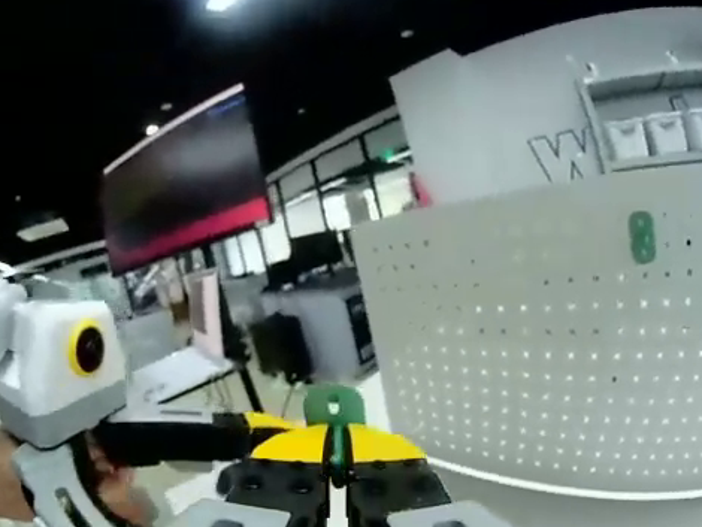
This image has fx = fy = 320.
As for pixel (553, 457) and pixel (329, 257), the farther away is pixel (329, 257).
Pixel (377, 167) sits 4.0 m from the camera.
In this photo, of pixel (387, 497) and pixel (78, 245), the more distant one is pixel (78, 245).
